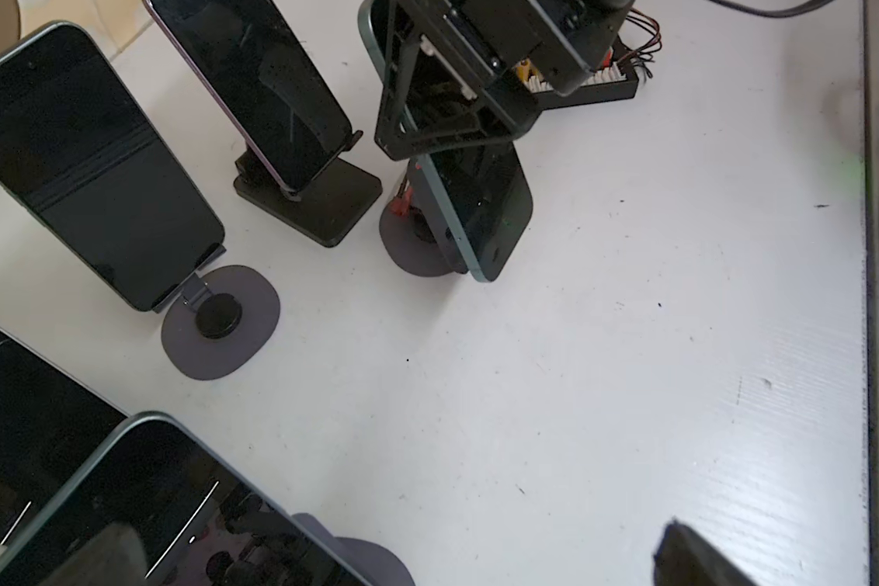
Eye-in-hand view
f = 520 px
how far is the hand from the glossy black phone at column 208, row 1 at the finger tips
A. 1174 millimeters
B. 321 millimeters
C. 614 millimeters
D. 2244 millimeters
B
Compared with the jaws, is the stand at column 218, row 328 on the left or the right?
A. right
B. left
B
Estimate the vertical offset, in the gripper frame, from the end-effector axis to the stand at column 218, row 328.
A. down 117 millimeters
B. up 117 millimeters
A
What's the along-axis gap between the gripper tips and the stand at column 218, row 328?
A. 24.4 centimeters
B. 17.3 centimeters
A
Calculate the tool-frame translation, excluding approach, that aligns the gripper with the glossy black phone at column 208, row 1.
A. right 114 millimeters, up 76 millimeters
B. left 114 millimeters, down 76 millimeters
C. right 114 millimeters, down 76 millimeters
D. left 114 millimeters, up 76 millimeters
D
